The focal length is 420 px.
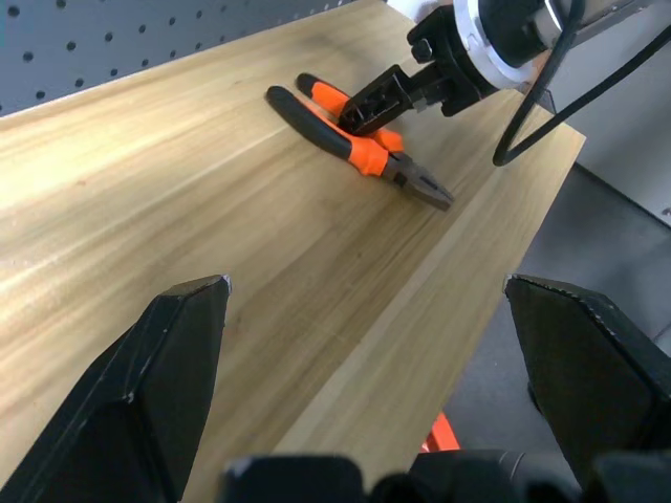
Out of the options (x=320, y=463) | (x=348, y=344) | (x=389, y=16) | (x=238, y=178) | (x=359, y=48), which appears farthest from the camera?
(x=389, y=16)

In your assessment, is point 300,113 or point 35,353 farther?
point 300,113

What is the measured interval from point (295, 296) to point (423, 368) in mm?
78

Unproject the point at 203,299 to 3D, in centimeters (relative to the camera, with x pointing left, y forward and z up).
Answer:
(2.7, 8.6, -0.9)

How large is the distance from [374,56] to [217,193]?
0.760ft

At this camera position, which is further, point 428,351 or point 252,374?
point 428,351

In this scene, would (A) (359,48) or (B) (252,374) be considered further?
(A) (359,48)

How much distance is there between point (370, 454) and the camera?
188mm

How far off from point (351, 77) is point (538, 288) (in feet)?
1.014

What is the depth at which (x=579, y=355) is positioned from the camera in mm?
76

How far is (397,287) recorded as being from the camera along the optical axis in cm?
24.4

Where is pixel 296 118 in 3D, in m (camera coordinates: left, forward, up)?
(0.027, 0.291, 0.097)

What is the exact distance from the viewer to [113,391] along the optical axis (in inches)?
2.40

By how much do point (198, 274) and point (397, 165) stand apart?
15.4 centimetres

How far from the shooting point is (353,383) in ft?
0.673

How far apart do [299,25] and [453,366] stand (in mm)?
329

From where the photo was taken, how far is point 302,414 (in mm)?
190

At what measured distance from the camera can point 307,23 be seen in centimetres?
38.6

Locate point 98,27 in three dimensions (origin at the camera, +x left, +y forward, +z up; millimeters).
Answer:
(139, 240, 135)

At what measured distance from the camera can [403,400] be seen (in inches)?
8.14

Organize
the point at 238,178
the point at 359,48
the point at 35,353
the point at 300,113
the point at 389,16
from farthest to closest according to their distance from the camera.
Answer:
the point at 389,16 → the point at 359,48 → the point at 300,113 → the point at 238,178 → the point at 35,353

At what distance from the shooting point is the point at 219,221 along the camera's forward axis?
235 mm

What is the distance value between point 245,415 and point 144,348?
0.423ft
